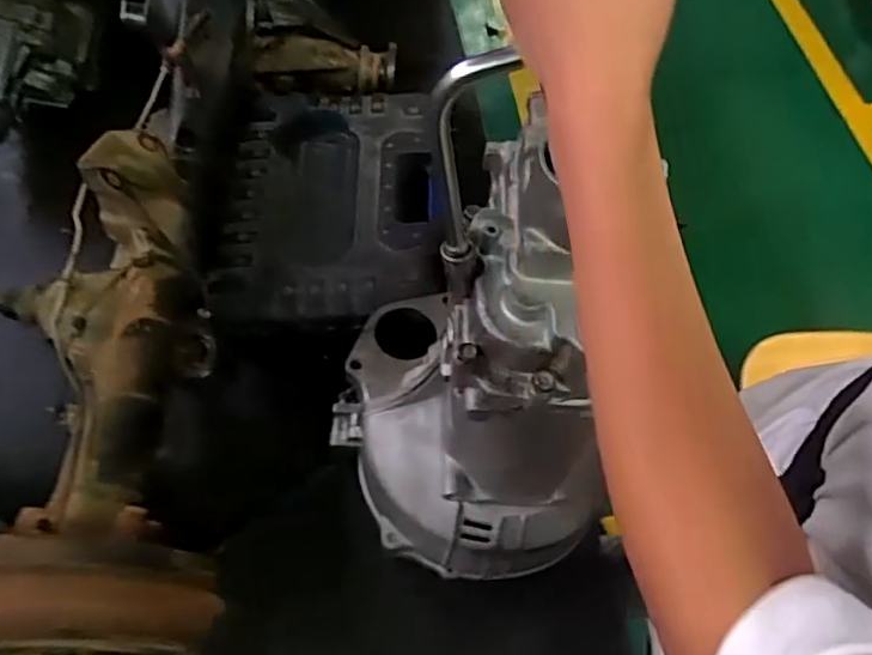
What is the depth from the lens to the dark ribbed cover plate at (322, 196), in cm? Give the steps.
Edge pixels: (306, 96), (306, 328)
Real size parallel to the image plane ≈ 28.9 cm
Size in pixels = 328 − 96 = 232 px
Focal length ≈ 710 px
Depth = focal length × real size / size in pixels = 710 × 28.9 / 232 = 88.4 cm
